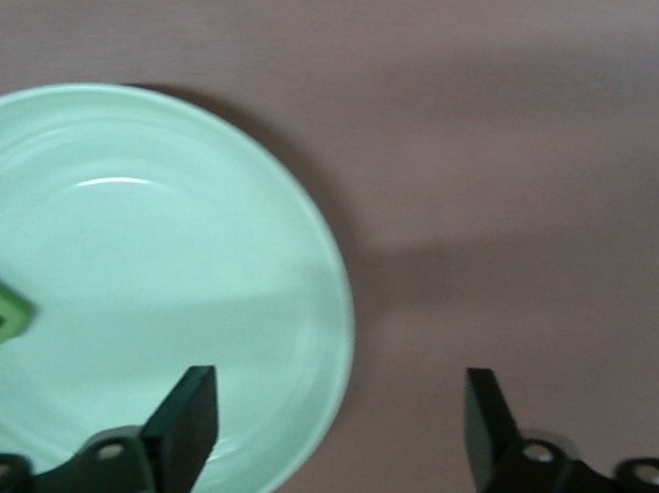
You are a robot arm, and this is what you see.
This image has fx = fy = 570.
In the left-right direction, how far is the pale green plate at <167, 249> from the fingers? left: 3 inches
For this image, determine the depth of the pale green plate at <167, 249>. 10 inches
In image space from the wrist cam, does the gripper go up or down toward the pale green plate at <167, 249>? up
